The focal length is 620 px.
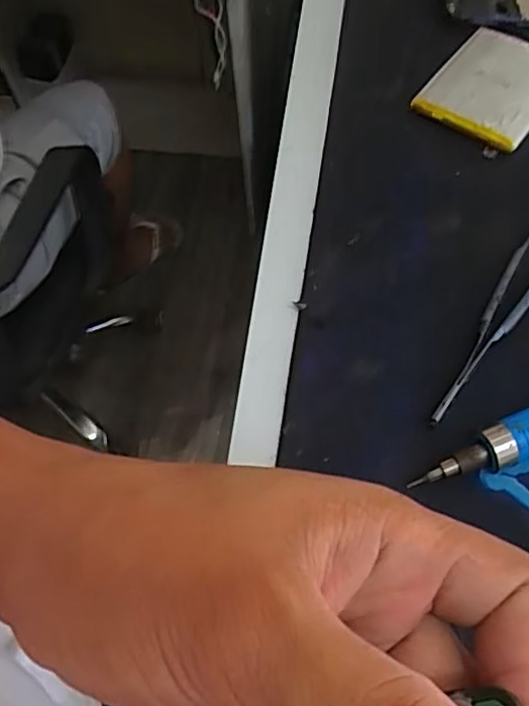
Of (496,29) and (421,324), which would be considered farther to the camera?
(496,29)

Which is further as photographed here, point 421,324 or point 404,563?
point 421,324

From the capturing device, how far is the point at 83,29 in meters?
1.333

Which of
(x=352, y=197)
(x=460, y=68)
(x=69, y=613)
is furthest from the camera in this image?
(x=460, y=68)

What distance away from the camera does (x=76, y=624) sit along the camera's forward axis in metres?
0.127

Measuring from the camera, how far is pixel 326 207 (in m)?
0.305

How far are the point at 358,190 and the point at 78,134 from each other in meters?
0.895

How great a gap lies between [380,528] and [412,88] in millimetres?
287

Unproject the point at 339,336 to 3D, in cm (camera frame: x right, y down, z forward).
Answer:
(3.4, -0.7, 27.5)

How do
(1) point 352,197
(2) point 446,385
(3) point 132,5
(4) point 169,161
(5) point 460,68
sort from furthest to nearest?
1. (4) point 169,161
2. (3) point 132,5
3. (5) point 460,68
4. (1) point 352,197
5. (2) point 446,385

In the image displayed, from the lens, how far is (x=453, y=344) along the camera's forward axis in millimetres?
267

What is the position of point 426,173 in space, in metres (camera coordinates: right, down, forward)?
(0.082, -0.090, 0.313)

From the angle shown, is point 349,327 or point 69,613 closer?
point 69,613

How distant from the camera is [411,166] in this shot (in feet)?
1.038

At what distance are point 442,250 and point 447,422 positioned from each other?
0.286 ft

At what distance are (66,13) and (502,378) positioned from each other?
129.5 cm

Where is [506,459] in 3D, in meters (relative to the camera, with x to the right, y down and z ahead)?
(0.093, 0.041, 0.233)

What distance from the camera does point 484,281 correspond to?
0.920 feet

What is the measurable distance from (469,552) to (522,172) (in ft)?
0.778

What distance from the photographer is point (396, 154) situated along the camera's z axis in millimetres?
324

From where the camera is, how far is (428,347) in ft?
0.879

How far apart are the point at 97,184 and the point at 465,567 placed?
1.023m

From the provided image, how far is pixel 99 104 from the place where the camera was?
109.5 cm
